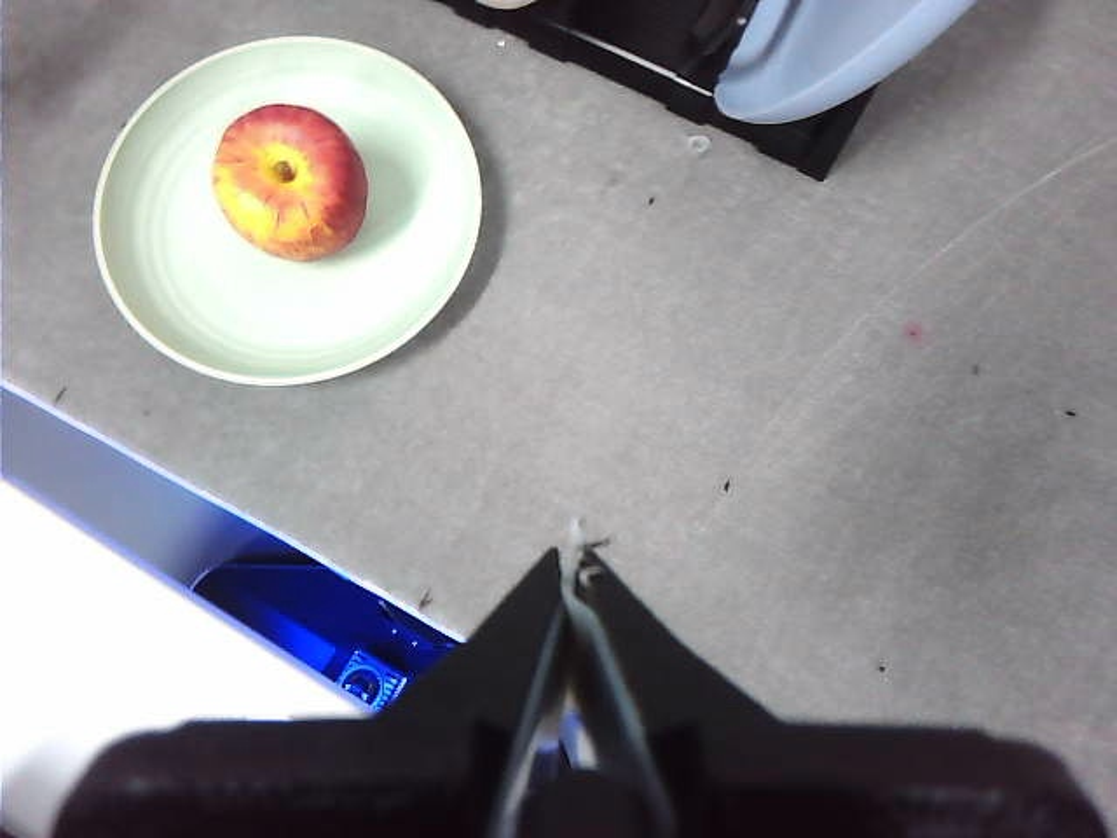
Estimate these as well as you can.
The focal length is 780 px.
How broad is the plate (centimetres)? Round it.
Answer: 20 centimeters
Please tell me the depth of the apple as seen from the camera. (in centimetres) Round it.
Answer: 37 centimeters
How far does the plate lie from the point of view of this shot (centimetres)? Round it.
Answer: 41 centimeters
